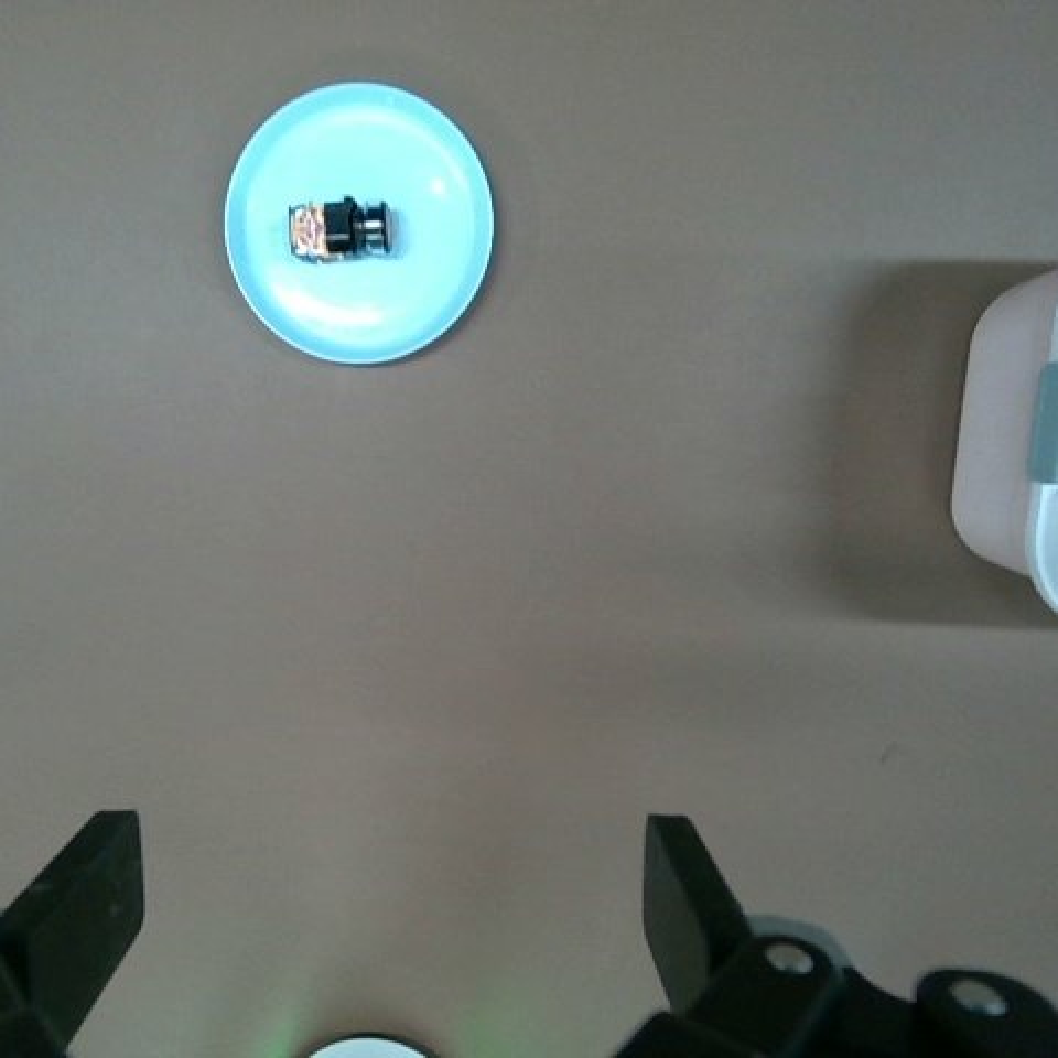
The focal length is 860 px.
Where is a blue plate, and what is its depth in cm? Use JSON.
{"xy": [364, 142], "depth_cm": 58.6}
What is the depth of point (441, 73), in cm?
58.6
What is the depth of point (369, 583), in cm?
63.8
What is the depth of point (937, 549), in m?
0.619
